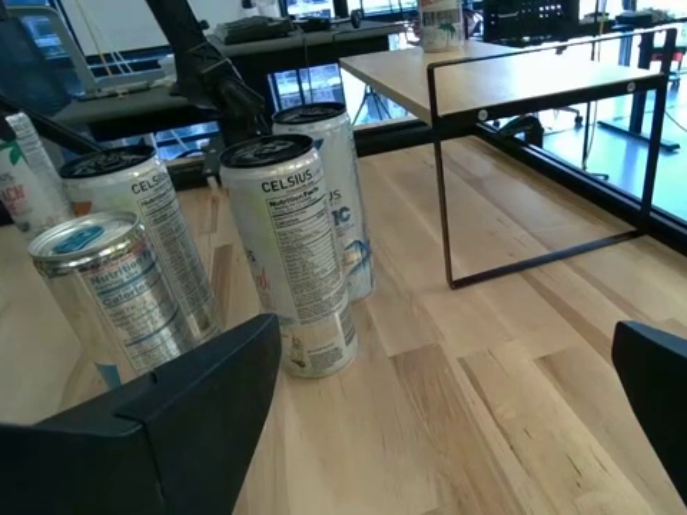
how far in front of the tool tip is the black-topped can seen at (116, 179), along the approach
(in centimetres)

Roughly 16.6 centimetres.

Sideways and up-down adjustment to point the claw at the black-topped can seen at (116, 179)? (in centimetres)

It needs 18.1 centimetres to the left and 0.5 centimetres up.

